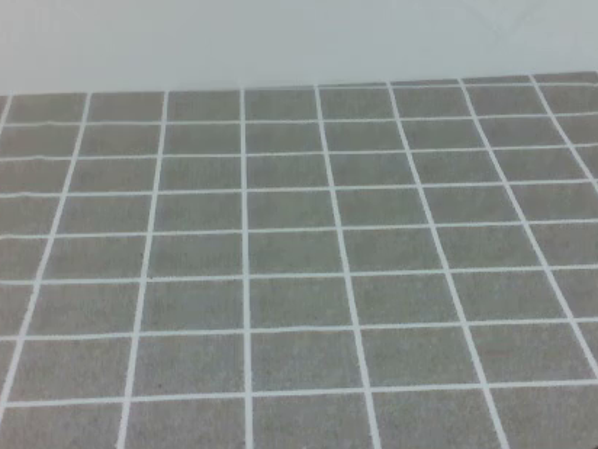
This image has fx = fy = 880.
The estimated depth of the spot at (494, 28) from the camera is fifty-six centimetres.
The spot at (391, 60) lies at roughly fifty-six centimetres from the camera.
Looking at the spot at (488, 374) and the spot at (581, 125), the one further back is the spot at (581, 125).
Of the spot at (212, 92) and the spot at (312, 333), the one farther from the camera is the spot at (212, 92).
